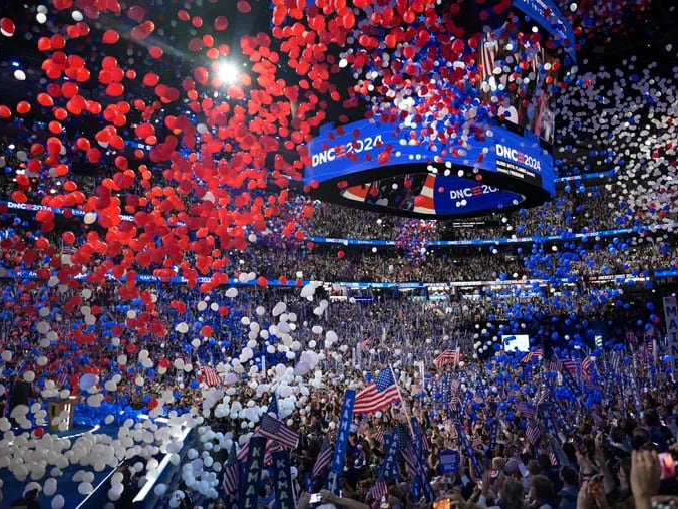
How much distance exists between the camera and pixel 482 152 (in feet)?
27.7

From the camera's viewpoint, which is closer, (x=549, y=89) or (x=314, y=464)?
(x=314, y=464)

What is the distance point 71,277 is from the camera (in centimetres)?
691

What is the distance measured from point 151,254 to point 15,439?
300cm

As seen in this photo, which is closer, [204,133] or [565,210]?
[204,133]

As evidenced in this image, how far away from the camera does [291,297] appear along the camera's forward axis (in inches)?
1248

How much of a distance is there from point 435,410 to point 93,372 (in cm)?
715

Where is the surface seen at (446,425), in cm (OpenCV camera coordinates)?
(205, 324, 1128)

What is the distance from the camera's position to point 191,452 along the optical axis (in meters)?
7.73

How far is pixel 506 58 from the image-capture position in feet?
27.3

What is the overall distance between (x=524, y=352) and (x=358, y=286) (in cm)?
1154

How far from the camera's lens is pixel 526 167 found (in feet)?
29.5

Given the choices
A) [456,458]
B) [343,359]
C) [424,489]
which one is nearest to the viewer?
[424,489]

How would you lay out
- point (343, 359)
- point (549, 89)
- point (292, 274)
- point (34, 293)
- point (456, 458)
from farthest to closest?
point (292, 274) → point (343, 359) → point (34, 293) → point (549, 89) → point (456, 458)

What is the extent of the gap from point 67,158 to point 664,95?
22467 mm

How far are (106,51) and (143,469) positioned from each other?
31.9ft

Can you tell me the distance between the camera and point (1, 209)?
9176 mm

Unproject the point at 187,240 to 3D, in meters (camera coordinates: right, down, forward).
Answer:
(-1.91, -0.18, 7.49)

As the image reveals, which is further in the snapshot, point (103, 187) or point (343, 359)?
point (343, 359)

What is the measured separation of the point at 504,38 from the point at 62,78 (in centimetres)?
1533

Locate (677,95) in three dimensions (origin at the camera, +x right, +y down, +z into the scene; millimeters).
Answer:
(6924, -3241, 12094)

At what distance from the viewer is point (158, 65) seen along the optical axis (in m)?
14.4

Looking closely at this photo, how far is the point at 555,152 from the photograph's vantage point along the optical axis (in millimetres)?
28727
